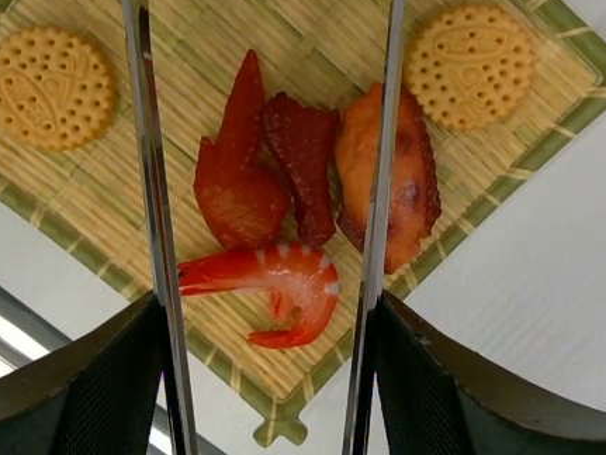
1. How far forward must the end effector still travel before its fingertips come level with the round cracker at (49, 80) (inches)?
4 in
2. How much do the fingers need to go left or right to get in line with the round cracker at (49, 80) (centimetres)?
9 cm to the left
